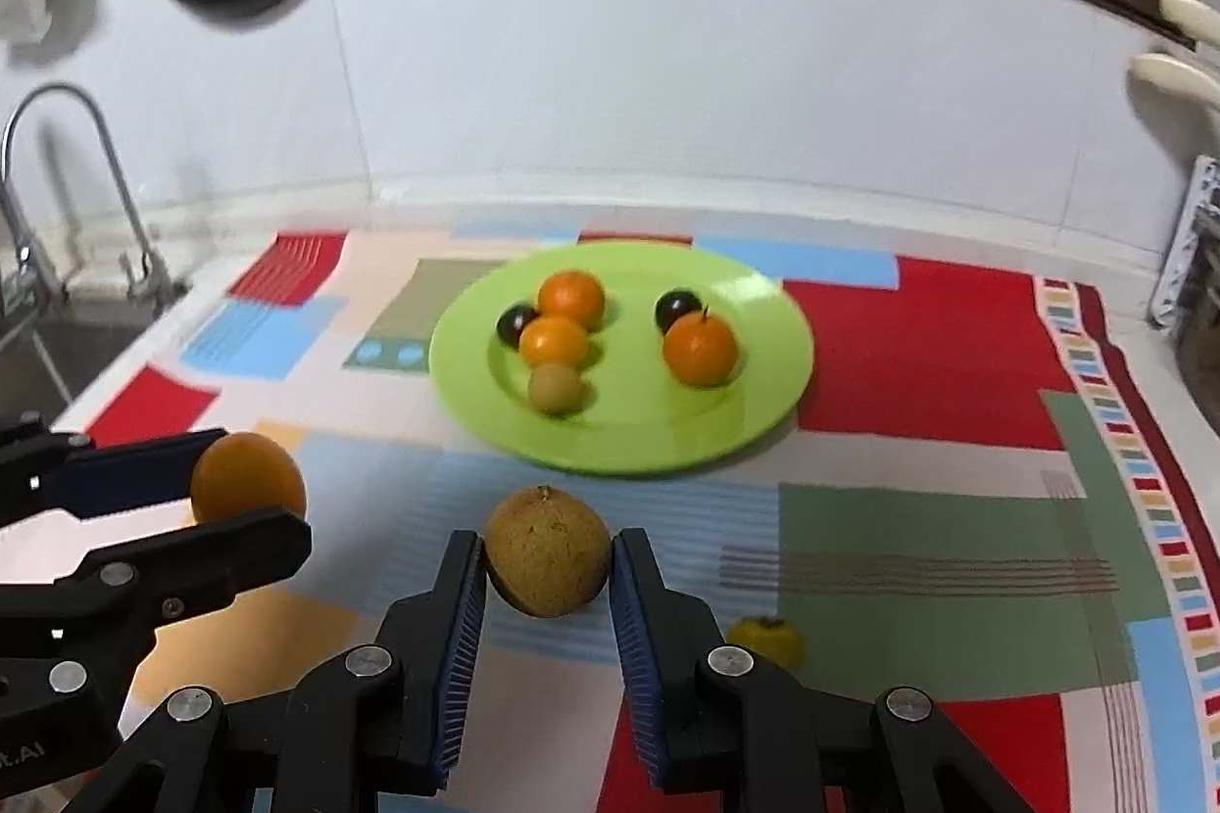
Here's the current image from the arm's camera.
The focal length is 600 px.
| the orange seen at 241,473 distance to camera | 0.126 meters |
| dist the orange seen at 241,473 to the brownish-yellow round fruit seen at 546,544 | 0.073 meters |
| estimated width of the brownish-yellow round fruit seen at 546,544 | 0.024 meters |
